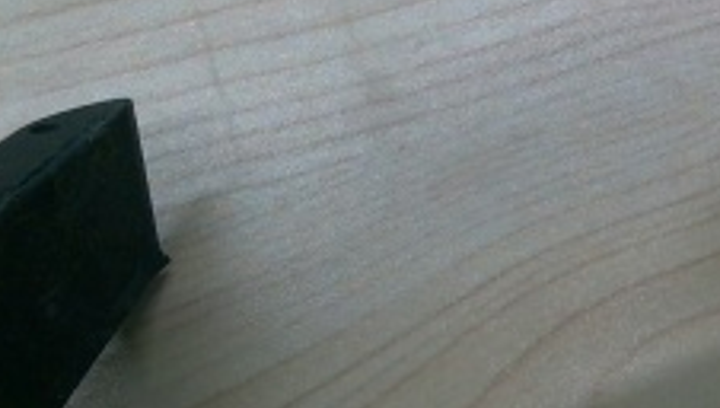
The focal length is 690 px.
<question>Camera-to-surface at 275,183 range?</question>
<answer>0.134 meters</answer>
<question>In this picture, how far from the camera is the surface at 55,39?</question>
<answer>0.141 meters</answer>
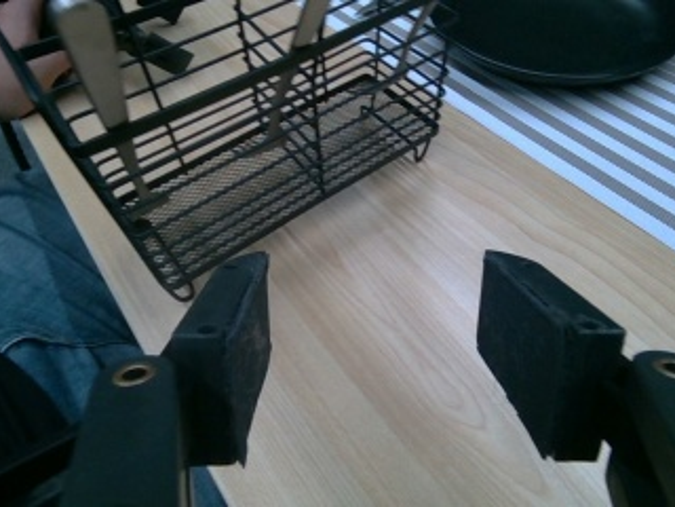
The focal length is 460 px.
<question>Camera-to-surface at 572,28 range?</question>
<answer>0.403 meters</answer>
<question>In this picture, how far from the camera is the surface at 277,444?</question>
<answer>0.224 meters</answer>
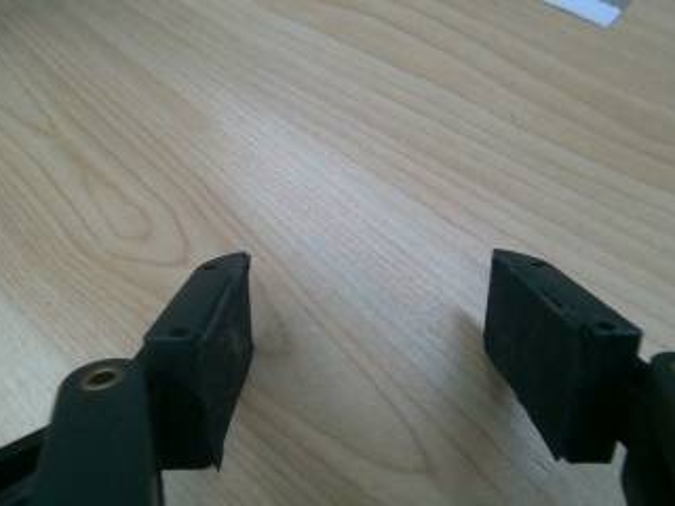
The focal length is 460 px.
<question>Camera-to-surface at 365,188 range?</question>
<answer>0.132 meters</answer>
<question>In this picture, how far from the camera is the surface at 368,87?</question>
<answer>0.154 meters</answer>
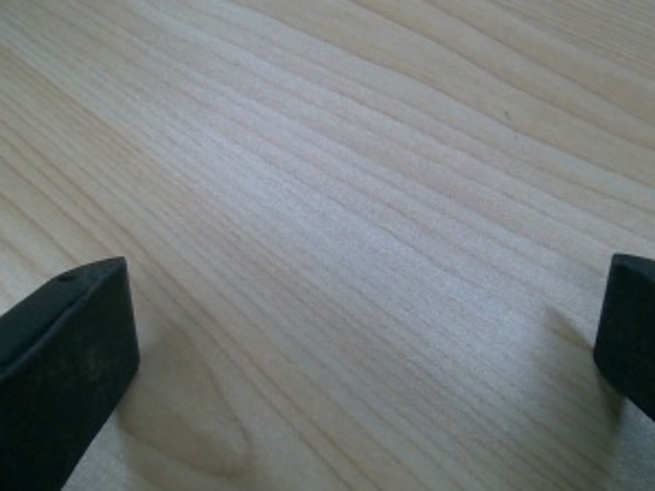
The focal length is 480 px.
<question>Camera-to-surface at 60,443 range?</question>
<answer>0.062 meters</answer>
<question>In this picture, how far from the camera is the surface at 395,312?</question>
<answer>0.101 meters</answer>
